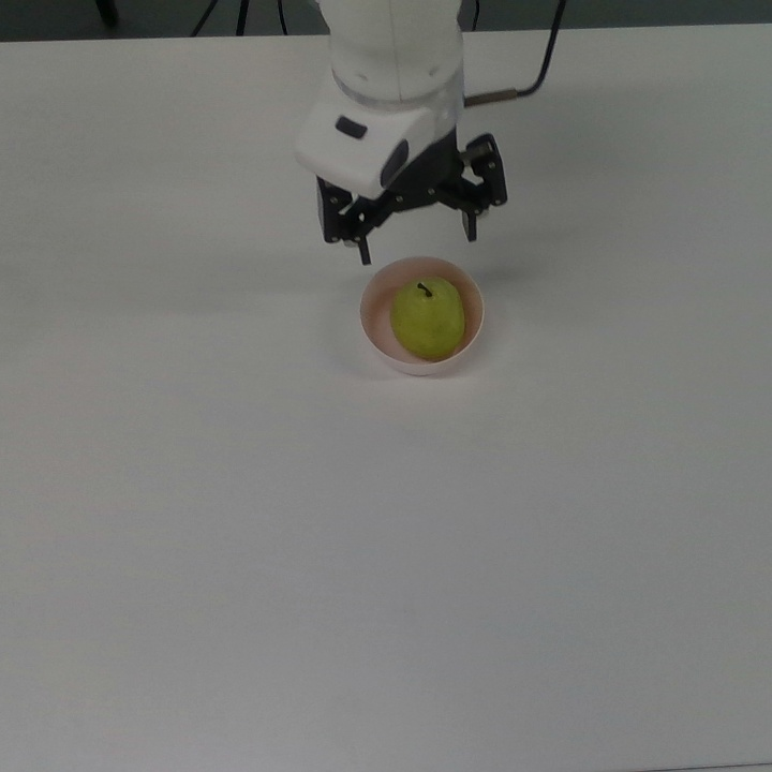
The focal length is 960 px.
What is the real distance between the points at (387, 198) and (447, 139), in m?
0.081
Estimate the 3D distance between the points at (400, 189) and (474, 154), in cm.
7.5
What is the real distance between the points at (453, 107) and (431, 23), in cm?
8.5
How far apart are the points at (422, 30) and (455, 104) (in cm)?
8.3
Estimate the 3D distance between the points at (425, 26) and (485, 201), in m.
0.234
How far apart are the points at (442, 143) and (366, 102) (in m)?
0.076
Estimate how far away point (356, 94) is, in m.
0.611
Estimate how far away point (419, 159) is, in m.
0.669
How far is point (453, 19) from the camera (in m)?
0.579
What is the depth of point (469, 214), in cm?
78.6
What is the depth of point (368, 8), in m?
0.541
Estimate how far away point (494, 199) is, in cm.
77.3
